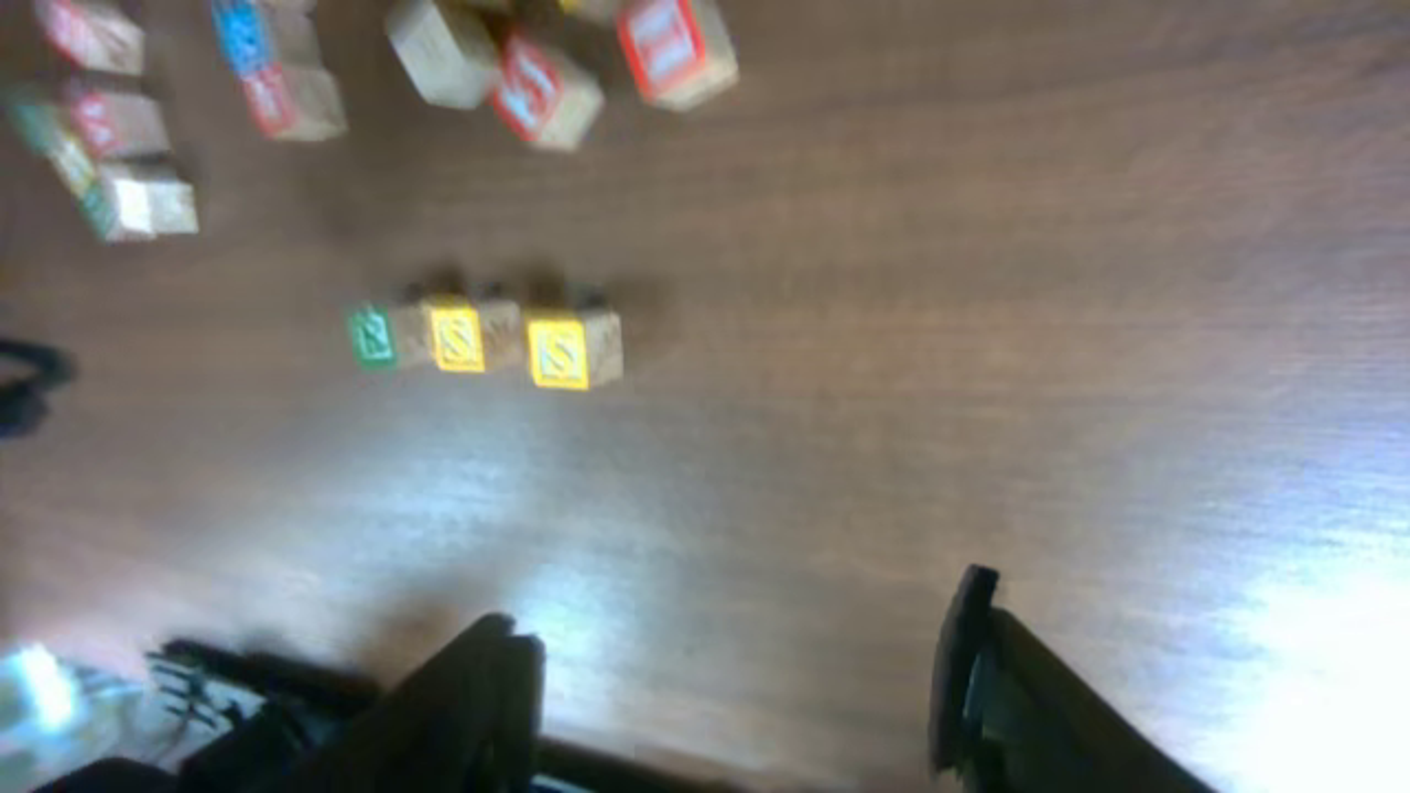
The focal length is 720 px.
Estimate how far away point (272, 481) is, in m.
0.495
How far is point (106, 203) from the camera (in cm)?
45.0
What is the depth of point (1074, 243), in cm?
24.8
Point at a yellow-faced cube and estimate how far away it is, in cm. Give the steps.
Pixel: (576, 340)
Edges: (532, 354), (619, 346)
Span in pixels = √((619 - 532)² + (354 - 346)²) = 87 px
Actual span ≈ 4.0 cm
Distance from the camera = focal length · actual span / span in pixels = 720 · 4.0 / 87 = 33.1 cm
